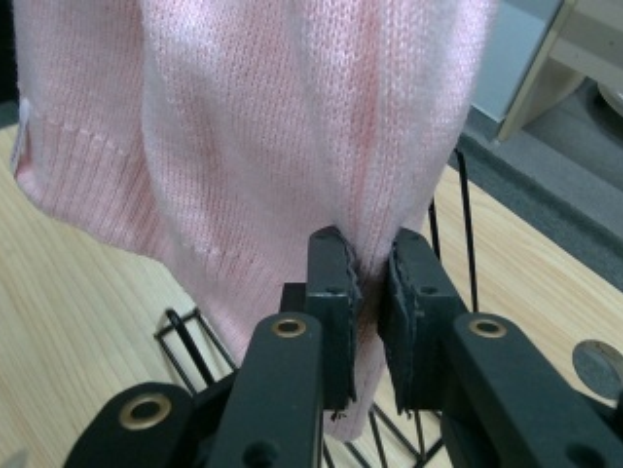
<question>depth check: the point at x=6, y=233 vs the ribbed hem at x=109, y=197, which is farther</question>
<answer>The point at x=6, y=233.</answer>
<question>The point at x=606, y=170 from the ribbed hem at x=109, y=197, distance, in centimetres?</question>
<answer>162.0 cm.</answer>
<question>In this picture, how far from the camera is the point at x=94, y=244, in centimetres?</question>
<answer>37.1 cm.</answer>
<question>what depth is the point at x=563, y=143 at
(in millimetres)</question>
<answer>1453 mm.</answer>
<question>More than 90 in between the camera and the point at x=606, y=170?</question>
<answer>No.</answer>
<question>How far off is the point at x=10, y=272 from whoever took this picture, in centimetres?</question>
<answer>35.1 cm.</answer>
